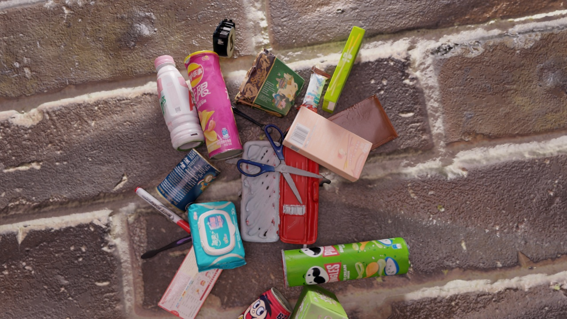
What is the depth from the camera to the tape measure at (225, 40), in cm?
83.7
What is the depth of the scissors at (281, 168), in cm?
78.1
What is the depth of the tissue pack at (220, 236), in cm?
77.9
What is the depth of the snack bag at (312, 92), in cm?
83.7
